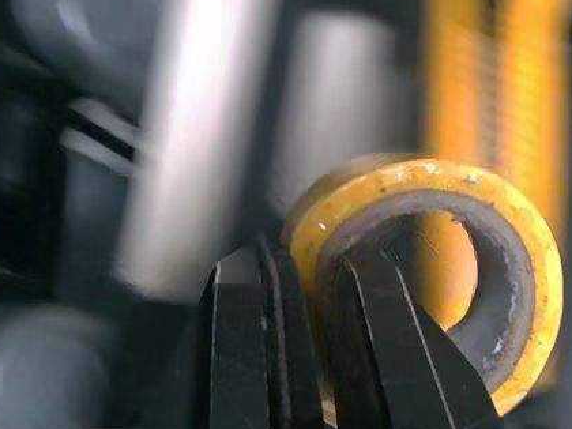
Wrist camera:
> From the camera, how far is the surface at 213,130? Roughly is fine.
0.14 m
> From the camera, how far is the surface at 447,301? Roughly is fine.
0.10 m
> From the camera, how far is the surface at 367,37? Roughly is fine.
0.14 m
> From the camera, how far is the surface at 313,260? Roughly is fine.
0.09 m
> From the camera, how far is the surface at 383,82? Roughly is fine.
0.14 m
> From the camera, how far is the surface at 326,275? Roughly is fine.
0.09 m
